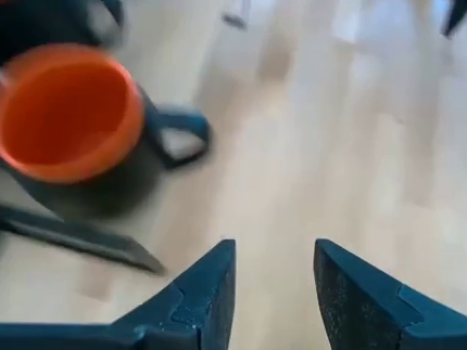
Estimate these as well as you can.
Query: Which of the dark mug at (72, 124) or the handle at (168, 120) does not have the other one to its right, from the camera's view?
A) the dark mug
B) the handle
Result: B
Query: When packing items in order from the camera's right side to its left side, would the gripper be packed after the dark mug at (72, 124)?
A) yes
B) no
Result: B
